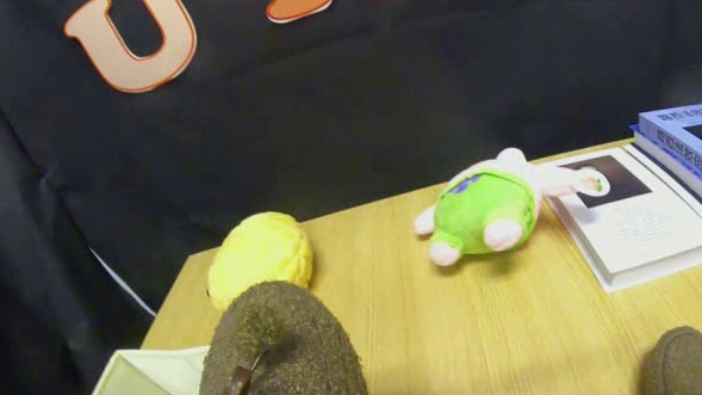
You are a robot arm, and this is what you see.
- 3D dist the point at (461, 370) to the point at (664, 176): 43.2cm.
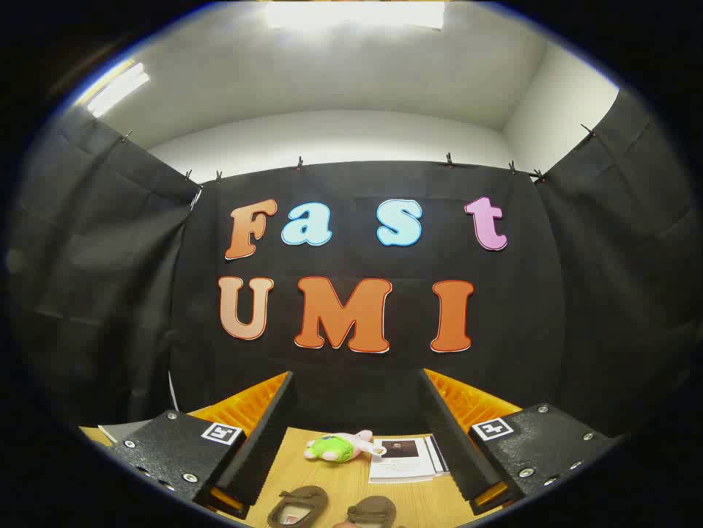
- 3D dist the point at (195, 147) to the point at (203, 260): 184.6cm.
